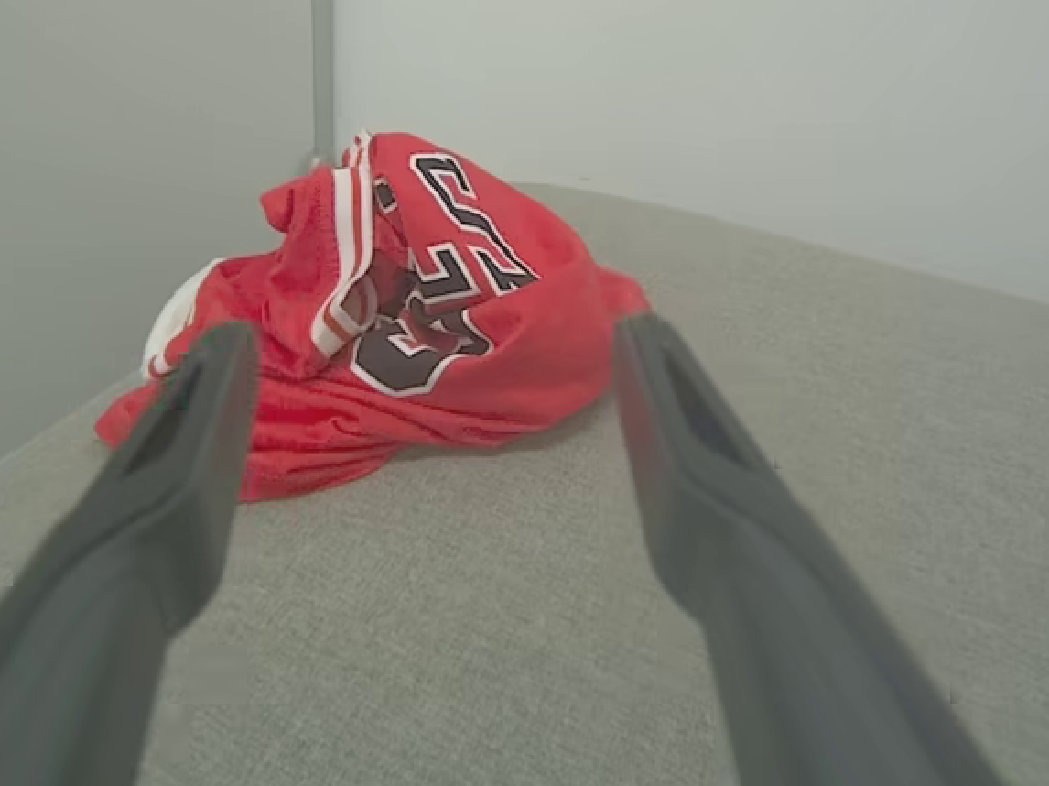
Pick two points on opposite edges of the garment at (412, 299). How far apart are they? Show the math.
Physical size ≈ 13.9 cm
Edge pixels: (301, 492), (486, 171)
Size in the image = √((486 - 301)² + (492 - 171)²) = 370 px
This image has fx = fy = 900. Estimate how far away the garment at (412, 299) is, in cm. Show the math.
Distance from the camera = focal length × physical size / size in the image = 900 × 13.9 / 370 = 33.8 cm
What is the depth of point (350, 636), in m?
0.27
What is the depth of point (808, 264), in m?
0.49
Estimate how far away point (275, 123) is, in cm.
83.8
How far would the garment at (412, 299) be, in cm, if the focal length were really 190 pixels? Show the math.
Distance from the camera = focal length × physical size / size in the image = 190 × 13.9 / 370 = 7.1 cm
